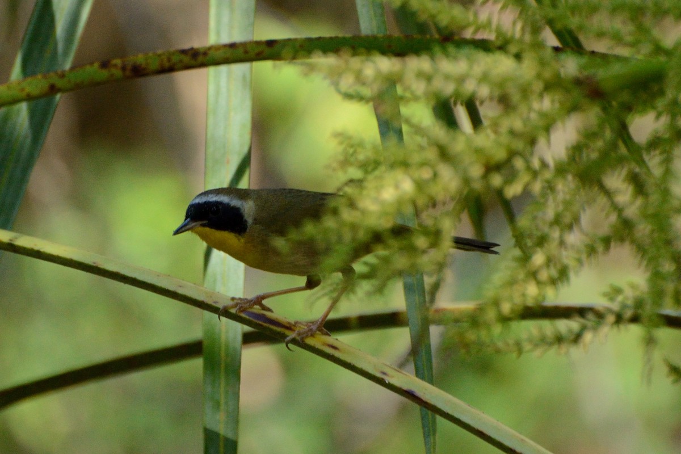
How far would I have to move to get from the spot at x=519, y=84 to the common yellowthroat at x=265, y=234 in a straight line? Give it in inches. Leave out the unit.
8.5
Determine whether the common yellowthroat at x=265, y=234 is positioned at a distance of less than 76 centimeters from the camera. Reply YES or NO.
YES
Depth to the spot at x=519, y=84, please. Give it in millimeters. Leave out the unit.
203
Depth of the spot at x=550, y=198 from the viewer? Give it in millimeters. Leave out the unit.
207
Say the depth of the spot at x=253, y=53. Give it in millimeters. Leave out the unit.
243
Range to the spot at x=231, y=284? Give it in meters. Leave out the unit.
0.306
